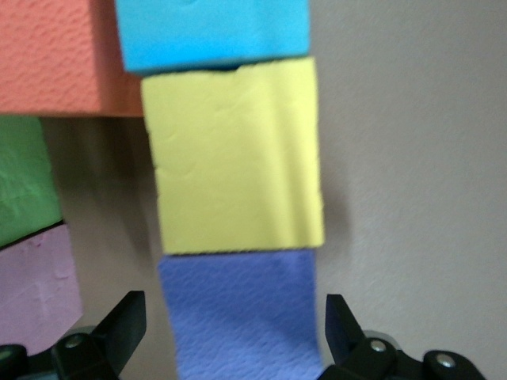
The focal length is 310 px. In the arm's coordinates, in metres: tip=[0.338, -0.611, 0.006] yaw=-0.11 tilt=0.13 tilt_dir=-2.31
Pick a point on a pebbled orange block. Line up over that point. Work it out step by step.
Pebbled orange block: at (62, 67)
Going straight down, the gripper lands at: (236, 309)
Error right in the image: about -0.045 m
Error up in the image: about 0.115 m
Image right, in the arm's axes = (cos(yaw), sin(yaw)) = (cos(-0.11), sin(-0.11)) = (0.994, -0.110)
Image up, in the arm's axes = (-sin(yaw), cos(yaw)) = (0.110, 0.994)
Move = error right * image right + error up * image up = -0.045 * (0.994, -0.110) + 0.115 * (0.110, 0.994) = (-0.032, 0.119) m
New position = tip + move = (0.338, -0.611) + (-0.032, 0.119) = (0.306, -0.492) m
Length of the move = sqrt((-0.032)^2 + 0.119^2) = 0.123 m
Lined up before moving (within 0.02 m)? 0.123 >= 0.02, so no
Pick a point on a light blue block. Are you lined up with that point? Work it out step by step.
Light blue block: at (166, 35)
Going straight down, the gripper lands at: (236, 309)
Error right in the image: about -0.011 m
Error up in the image: about 0.123 m
Image right, in the arm's axes = (cos(yaw), sin(yaw)) = (cos(-0.11), sin(-0.11)) = (0.994, -0.110)
Image up, in the arm's axes = (-sin(yaw), cos(yaw)) = (0.110, 0.994)
Move = error right * image right + error up * image up = -0.011 * (0.994, -0.110) + 0.123 * (0.110, 0.994) = (0.003, 0.123) m
New position = tip + move = (0.338, -0.611) + (0.003, 0.123) = (0.341, -0.488) m
Length of the move = sqrt(0.003^2 + 0.123^2) = 0.123 m
Lined up (within 0.02 m)? 0.123 >= 0.02, so no
